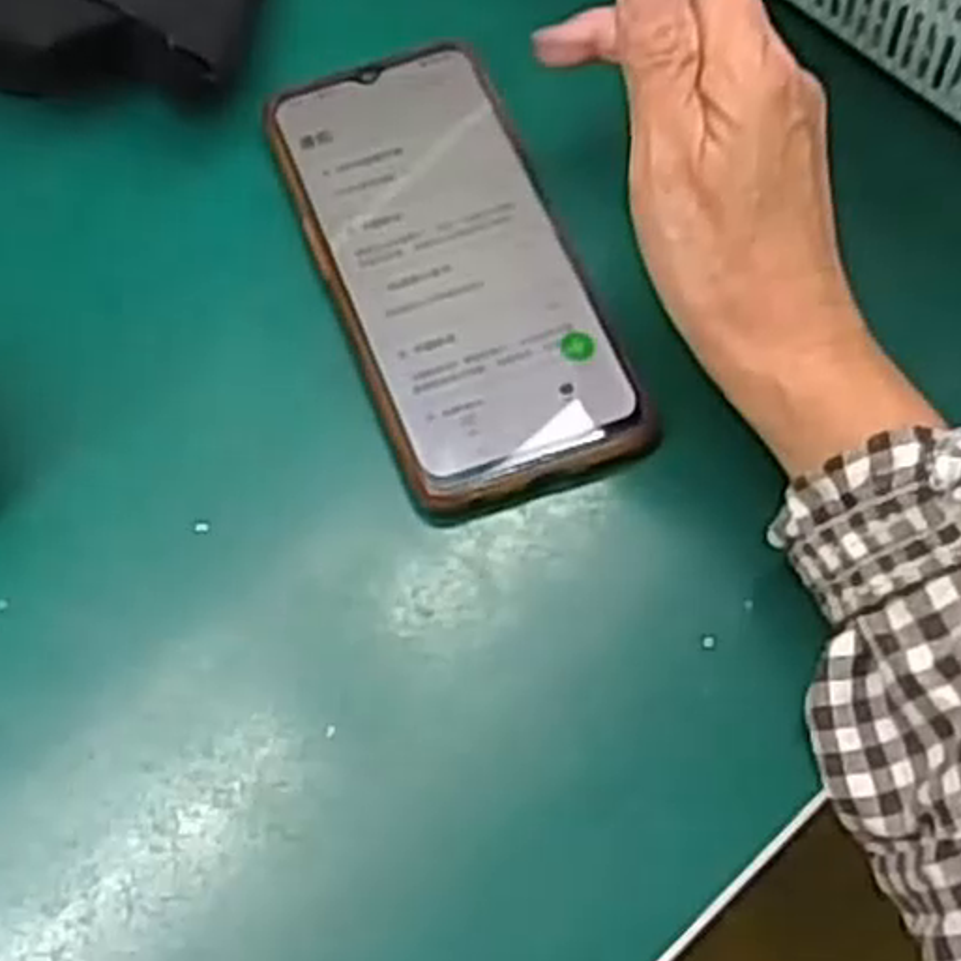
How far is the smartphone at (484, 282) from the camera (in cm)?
42.4
